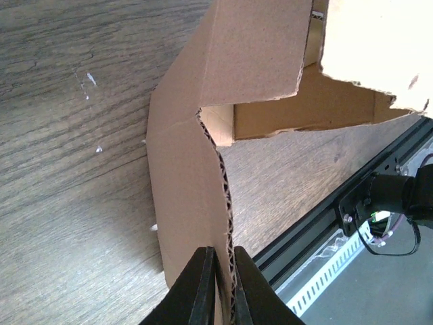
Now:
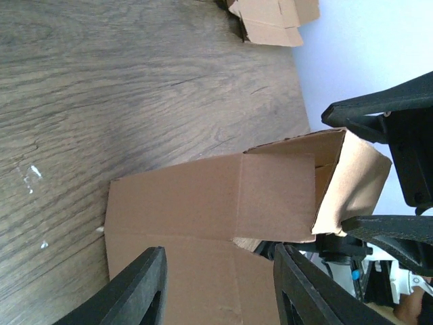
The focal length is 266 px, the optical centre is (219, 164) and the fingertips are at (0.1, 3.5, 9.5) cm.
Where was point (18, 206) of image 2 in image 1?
[76, 109]
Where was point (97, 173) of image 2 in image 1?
[149, 89]
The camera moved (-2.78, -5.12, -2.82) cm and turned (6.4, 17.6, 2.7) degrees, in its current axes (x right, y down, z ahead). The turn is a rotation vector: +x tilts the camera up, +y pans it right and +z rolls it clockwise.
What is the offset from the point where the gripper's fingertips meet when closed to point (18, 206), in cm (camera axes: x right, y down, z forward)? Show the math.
In image 1: (76, 109)
Lens distortion: small
Corrected for the turn = (76, 109) rotated by (-6.4, -17.6, -2.7) degrees = (-53, 140)
Parallax in x = -53 - 18 = -71 px
Pixels from centre = -53 - 219 = -272 px
Depth = (focal length * move right - pixels from centre * move ahead) / parallax = (266 * (-2.78) - (-272) * (-2.82)) / (-71) = (-739.48 - 767.04) / (-71) = -1506.52 / (-71) = 21.2 cm
Right of the camera ≈ -16.2 cm
Down from the camera ≈ 3.4 cm
From the fingertips = (right, down, depth) - fingertips = (-16.2, 3.4, 21.2) - (0.1, 3.5, 9.5) = (-16.3, -0.1, 11.7) cm
Would closing now pinch that exact spot? no
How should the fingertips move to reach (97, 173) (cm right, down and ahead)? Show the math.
In image 1: (149, 89)
Lens distortion: small
Corrected for the turn = (149, 89) rotated by (-6.4, -17.6, -2.7) degrees = (51, 118)
Parallax in y = 118 - 173 = -55 px
Pixels from centre = 118 - 164 = -46 px
Depth = (focal length * move down - pixels from centre * move ahead) / parallax = (266 * (-5.12) - (-46) * (-2.82)) / (-55) = (-1361.92 - 129.72) / (-55) = -1491.64 / (-55) = 27.1 cm
Right of the camera = (x - centre x) * depth / focal length = (97 - 219) * 27.1 / 266 = -12.4 cm
Down from the camera = (y - centre y) * depth / focal length = (173 - 164) * 27.1 / 266 = 0.9 cm
From the fingertips = (right, down, depth) - fingertips = (-12.4, 0.9, 27.1) - (0.1, 3.5, 9.5) = (-12.5, -2.6, 17.6) cm
Would closing now pinch that exact spot? no
